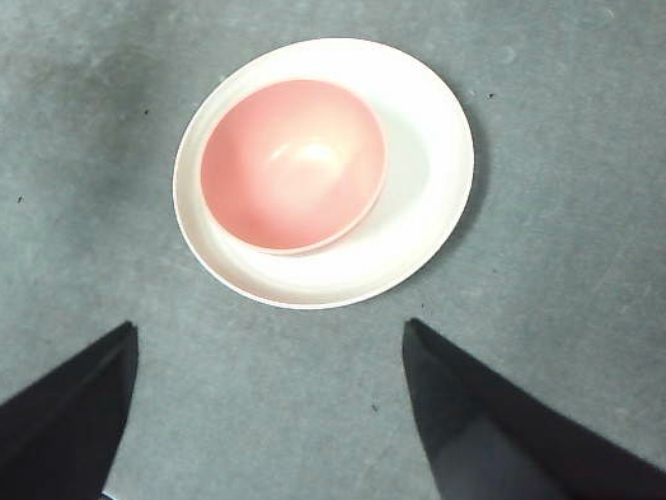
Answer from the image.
**Of the two objects the bowl at (294, 159) and the white plate at (416, 213), which is shorter lengthwise in real life?**
the bowl

**In the picture, would the white plate at (416, 213) be moved right or left to get to the bowl at (294, 159)?**
left

